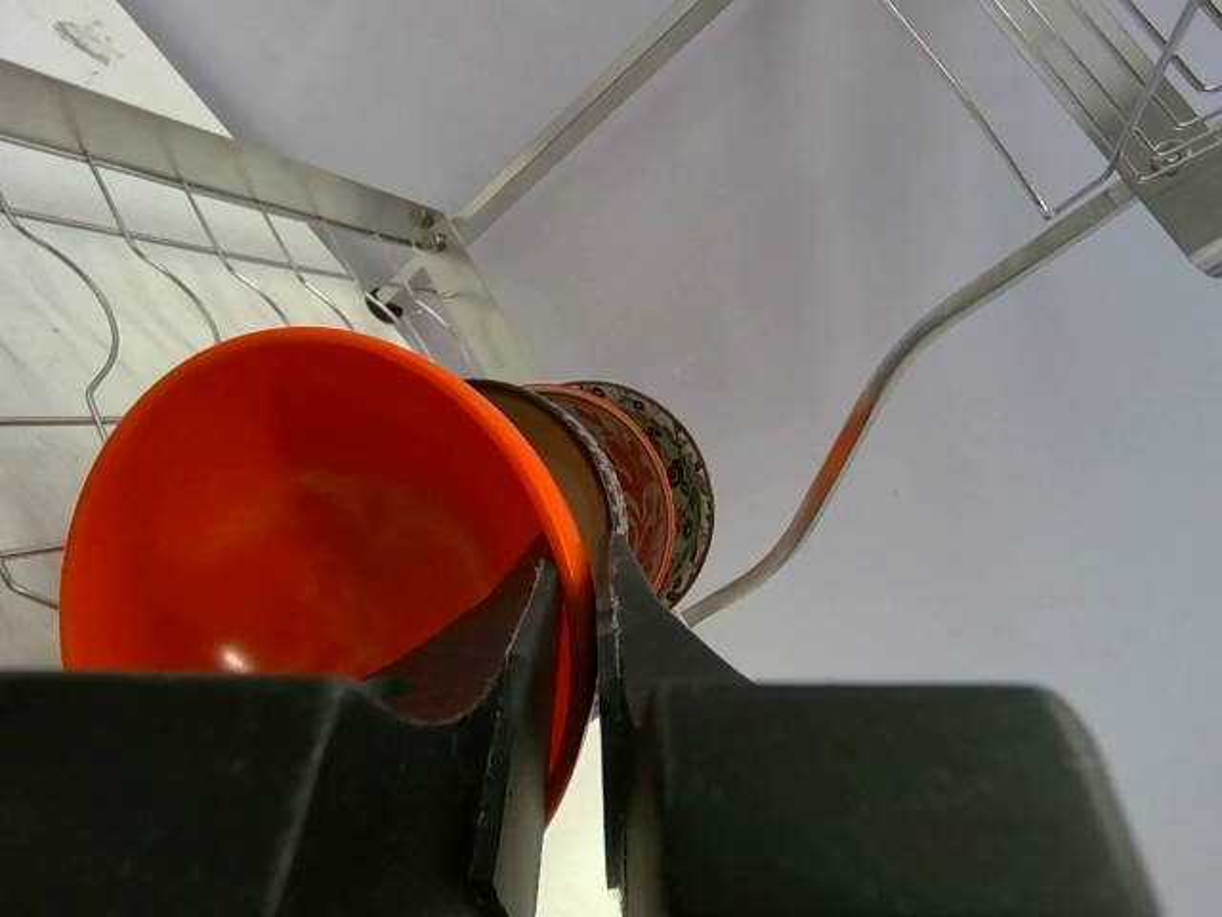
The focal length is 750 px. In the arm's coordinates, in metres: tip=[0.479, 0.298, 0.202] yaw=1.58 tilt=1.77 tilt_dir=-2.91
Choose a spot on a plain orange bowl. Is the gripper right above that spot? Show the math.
Plain orange bowl: pixel (302, 505)
Where the gripper would land: (140, 874)
Error right in the picture ≈ -0.041 m, after correcting for the viewing angle (in raw pixels, the point is right of the landing spot)
Error up in the picture ≈ 0.019 m
Picture right, in the arm's axes = (cos(yaw), sin(yaw)) = (cos(1.58), sin(1.58)) = (-0.009, 1.000)
Picture up, in the arm's axes = (-sin(yaw), cos(yaw)) = (-1.000, -0.009)
Move = error right × picture right + error up × picture up = -0.041 × (-0.009, 1.000) + 0.019 × (-1.000, -0.009) = (-0.019, -0.041) m
Goal = tip + move = (0.479, 0.298) + (-0.019, -0.041) = (0.460, 0.257) m
Distance to move = √((-0.019)² + (-0.041)²) = 0.045 m
Lined up (within 0.02 m)? 0.045 ≥ 0.02, so no
